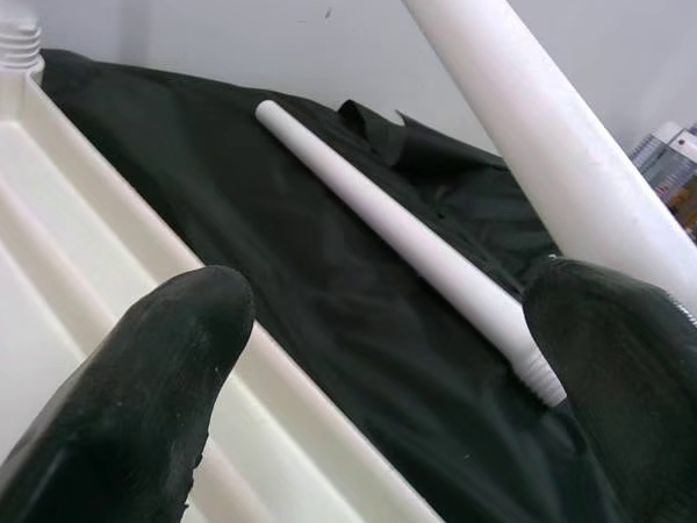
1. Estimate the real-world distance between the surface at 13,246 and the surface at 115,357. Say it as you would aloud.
Twenty centimetres.
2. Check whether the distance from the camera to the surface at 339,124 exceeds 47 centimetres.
Yes.
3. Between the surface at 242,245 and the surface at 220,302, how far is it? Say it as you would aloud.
Twenty-five centimetres.
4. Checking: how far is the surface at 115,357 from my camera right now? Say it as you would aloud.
Six centimetres.
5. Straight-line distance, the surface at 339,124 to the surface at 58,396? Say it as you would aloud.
Fifty-eight centimetres.
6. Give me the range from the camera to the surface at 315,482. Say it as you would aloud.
Nineteen centimetres.
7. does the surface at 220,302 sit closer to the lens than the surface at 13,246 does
Yes.
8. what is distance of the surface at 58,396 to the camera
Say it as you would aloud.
Six centimetres.
